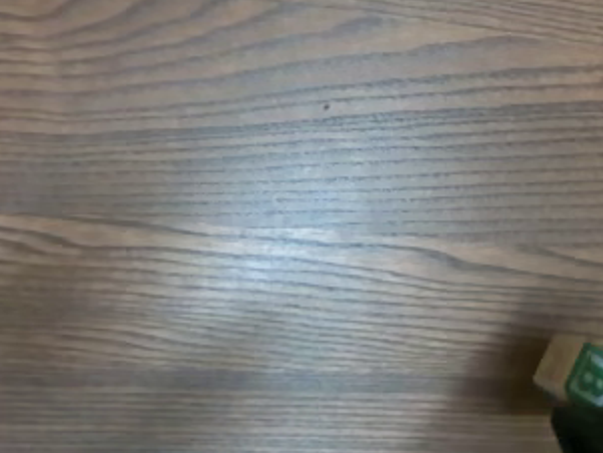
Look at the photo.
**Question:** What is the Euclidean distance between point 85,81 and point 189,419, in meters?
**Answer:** 0.174

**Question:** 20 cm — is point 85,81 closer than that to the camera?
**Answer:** No.

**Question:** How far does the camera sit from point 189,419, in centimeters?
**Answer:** 32.1

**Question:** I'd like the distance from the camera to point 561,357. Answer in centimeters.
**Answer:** 34.3

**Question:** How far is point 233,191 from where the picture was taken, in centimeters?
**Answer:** 33.2

